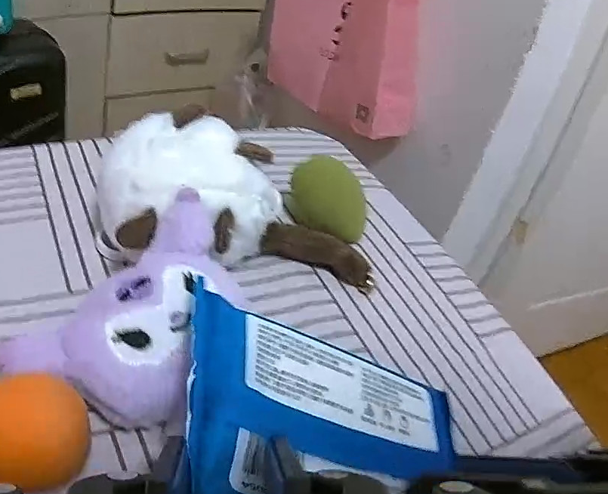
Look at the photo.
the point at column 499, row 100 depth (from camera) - 74 centimeters
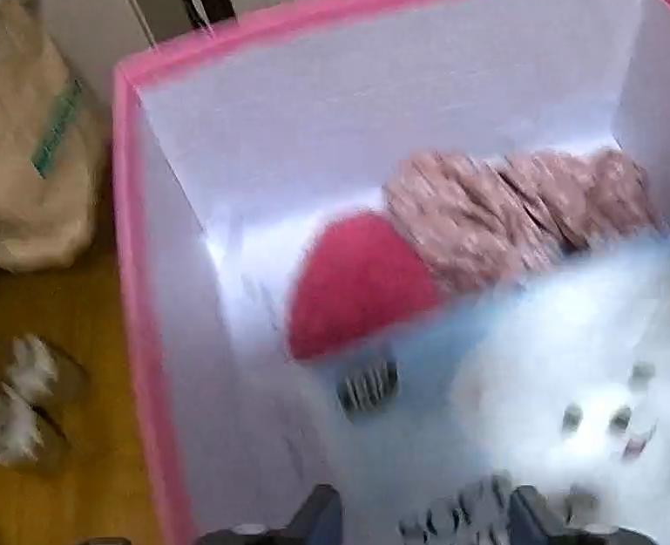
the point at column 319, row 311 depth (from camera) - 23 centimeters
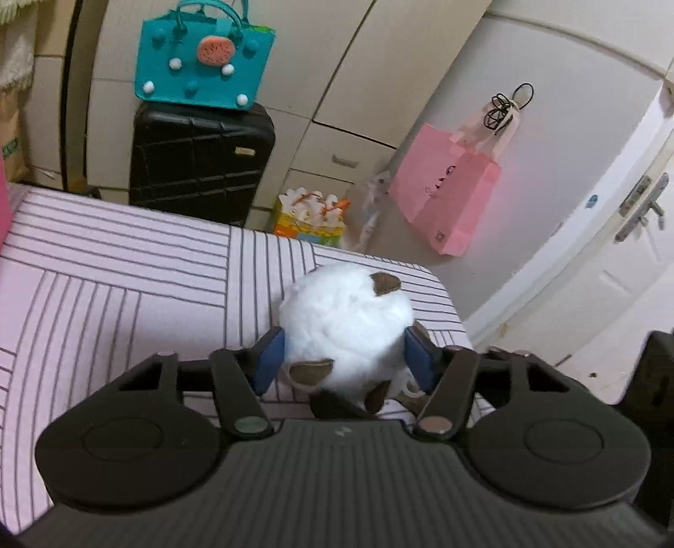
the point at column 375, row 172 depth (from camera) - 115 centimeters
